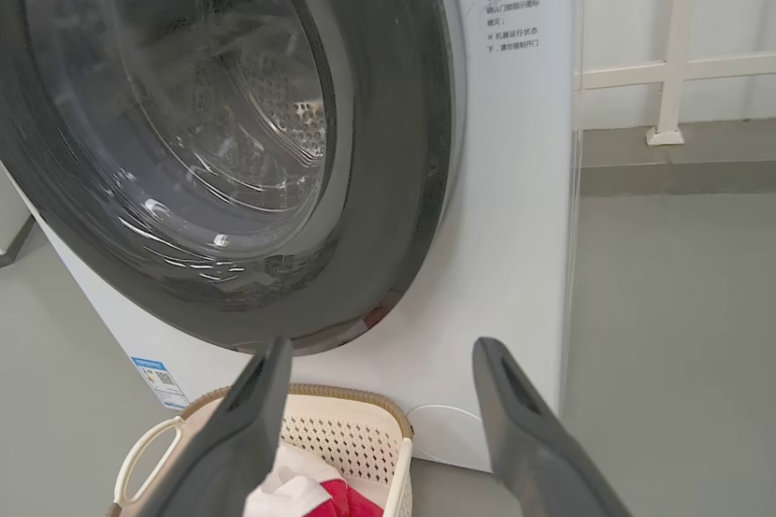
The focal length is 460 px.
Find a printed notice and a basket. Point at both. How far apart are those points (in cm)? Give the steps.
Printed notice: pixel (511, 16), depth ≈ 26.4 cm
Basket: pixel (341, 423), depth ≈ 56.1 cm
Offset in the image plane ≈ 32.7 cm
Depth offset = 56.1 − 26.4 = 29.7 cm
Distance = √(offset in the image plane² + depth offset²) = √(32.7² + 29.7²) = 44.2 cm
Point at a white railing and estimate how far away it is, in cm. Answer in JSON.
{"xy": [678, 69], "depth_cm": 100.5}
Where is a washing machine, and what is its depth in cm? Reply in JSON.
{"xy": [221, 144], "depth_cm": 46.0}
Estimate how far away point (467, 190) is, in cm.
34.0
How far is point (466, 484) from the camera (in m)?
0.575
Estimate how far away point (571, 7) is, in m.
0.255
